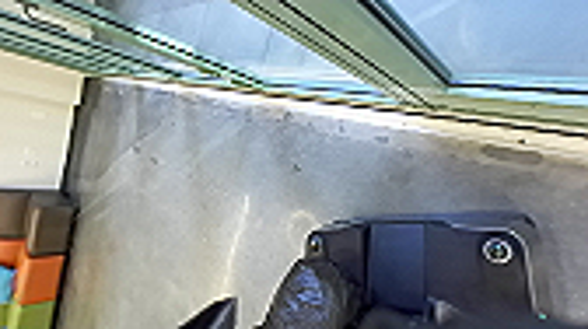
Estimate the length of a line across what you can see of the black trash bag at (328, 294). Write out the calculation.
True size ≈ 22.2 cm
Opposite edges: (278, 294), (358, 294)
Size in pixels = 358 - 278 = 80 px
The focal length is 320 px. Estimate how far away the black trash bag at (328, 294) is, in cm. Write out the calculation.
Depth = focal length · true size / size in pixels = 320 · 22.2 / 80 = 88.8 cm
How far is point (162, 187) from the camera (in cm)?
235.3
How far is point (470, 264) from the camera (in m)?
0.786
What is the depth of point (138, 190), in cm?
260.4
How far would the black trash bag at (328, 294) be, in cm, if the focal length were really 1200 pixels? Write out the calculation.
Depth = focal length · true size / size in pixels = 1200 · 22.2 / 80 = 333.0 cm
